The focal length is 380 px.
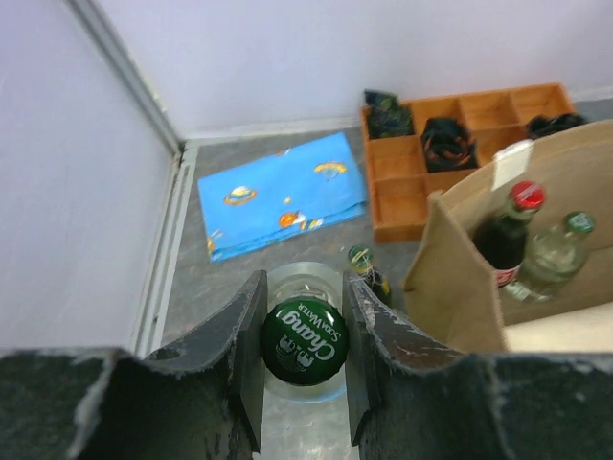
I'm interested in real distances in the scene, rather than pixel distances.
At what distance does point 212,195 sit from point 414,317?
40.3cm

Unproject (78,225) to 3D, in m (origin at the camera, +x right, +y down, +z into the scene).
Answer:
(-0.327, -0.005, 0.516)

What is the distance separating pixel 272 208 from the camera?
2.092 feet

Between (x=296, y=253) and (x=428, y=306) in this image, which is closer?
(x=428, y=306)

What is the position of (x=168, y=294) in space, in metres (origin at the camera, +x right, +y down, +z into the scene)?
(-0.231, 0.105, 0.597)

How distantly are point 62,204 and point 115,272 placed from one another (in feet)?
0.458

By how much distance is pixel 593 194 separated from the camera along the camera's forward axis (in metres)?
0.407

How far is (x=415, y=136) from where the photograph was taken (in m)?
0.619

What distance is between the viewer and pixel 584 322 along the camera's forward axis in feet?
1.111

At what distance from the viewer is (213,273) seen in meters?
0.602

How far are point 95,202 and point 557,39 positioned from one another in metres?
0.758

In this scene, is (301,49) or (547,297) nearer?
(547,297)

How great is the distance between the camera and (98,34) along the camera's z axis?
0.561 m

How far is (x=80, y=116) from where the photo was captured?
0.535m

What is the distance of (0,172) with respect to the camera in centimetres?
41.0

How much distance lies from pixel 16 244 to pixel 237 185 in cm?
33.8

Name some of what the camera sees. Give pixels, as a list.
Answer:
- green-capped soda-water bottle (305, 341)

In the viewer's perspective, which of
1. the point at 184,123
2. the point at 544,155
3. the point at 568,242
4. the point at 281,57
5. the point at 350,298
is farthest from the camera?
the point at 184,123
